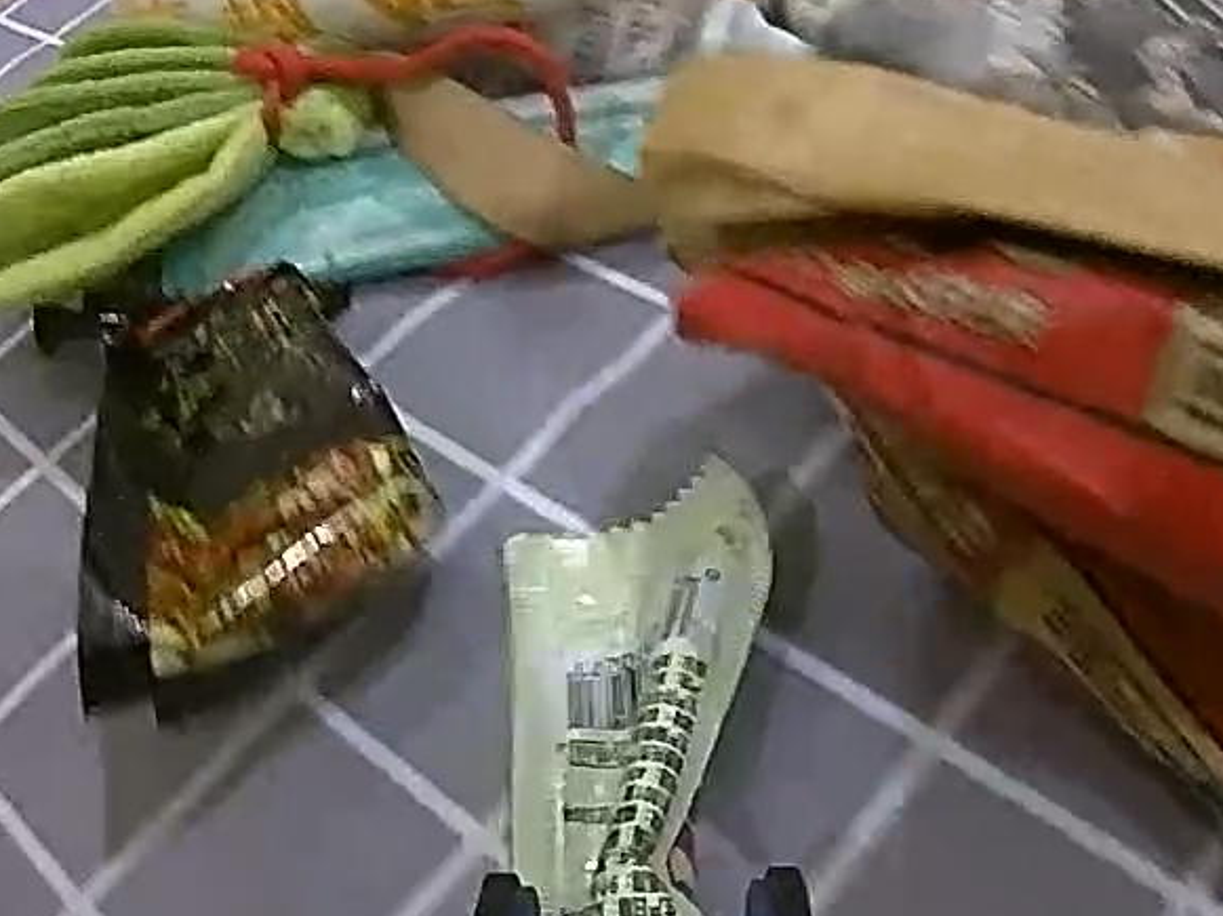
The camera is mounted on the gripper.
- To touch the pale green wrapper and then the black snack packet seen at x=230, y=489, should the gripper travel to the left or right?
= left
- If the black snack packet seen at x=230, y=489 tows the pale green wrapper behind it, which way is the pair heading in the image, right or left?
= left
